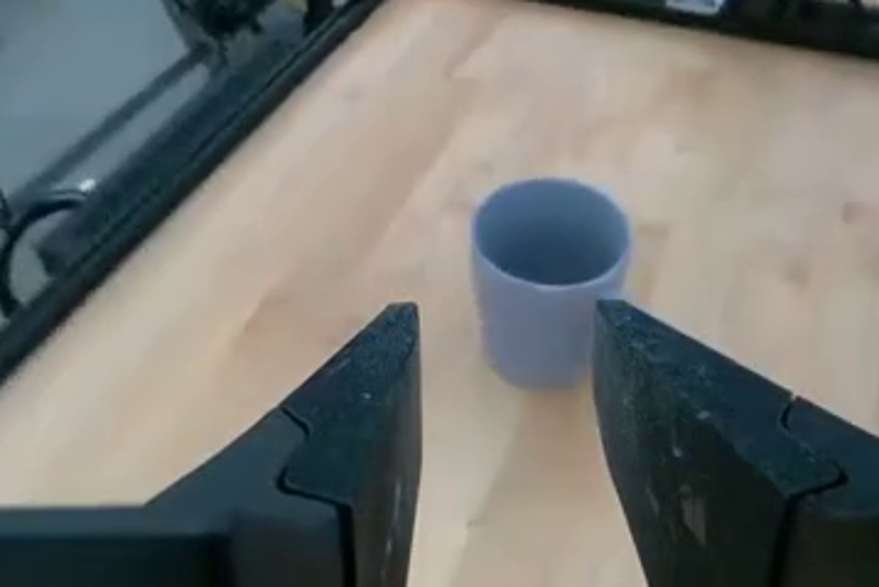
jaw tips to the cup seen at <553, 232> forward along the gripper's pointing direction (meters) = 0.341
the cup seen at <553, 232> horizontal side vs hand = right
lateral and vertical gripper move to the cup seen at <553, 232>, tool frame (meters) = right: 0.064 and down: 0.131
